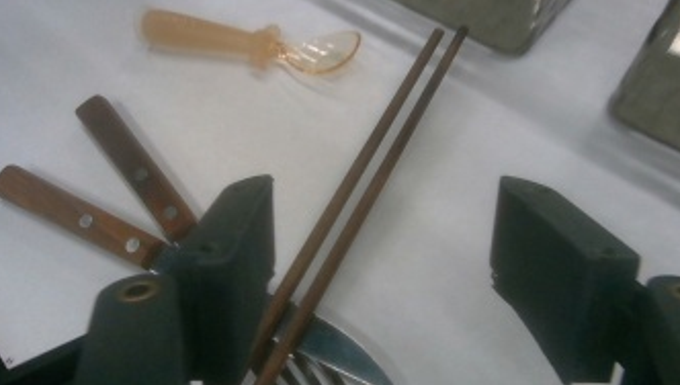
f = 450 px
[request] I'd like the distance from the camera to the chopsticks near (361, 197).
1) 37 centimetres
2) 71 centimetres
3) 10 centimetres
4) 19 centimetres
[reply] 4
[request] Quick one: depth of point (470, 345)?
1) 16 centimetres
2) 32 centimetres
[reply] 1
[request] Could you check which is nearer to the camera, point (138, 33) or point (605, 93)?
1) point (138, 33)
2) point (605, 93)
[reply] 2
[request] the camera and point (527, 367) more than 22 centimetres apart?
1) Yes
2) No
[reply] 2
[request] Camera distance of point (472, 257)?
1) 156 centimetres
2) 17 centimetres
3) 75 centimetres
4) 36 centimetres
[reply] 2
[request] how far the chopsticks near (361, 197) from point (605, 93)
1) 12 centimetres
2) 6 centimetres
[reply] 1
